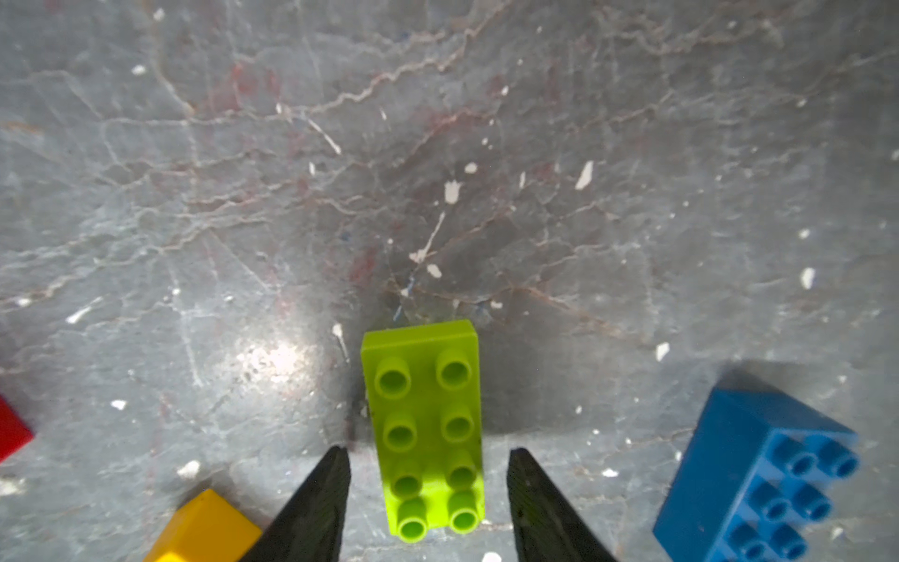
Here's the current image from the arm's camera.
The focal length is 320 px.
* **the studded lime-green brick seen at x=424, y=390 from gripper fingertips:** 1.1 in.
